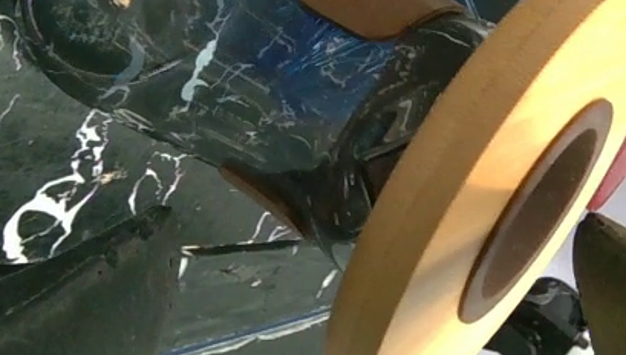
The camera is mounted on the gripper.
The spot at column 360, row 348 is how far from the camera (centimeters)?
The spot at column 360, row 348 sits about 11.6 centimeters away.
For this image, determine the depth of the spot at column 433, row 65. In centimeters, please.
Its depth is about 13.5 centimeters.
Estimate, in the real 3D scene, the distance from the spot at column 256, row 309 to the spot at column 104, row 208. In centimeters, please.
17.1 centimeters
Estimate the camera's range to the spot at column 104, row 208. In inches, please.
10.4 inches, roughly.
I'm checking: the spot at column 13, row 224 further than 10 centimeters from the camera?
Yes.
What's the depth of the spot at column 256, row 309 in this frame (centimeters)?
About 41.3 centimeters from the camera.
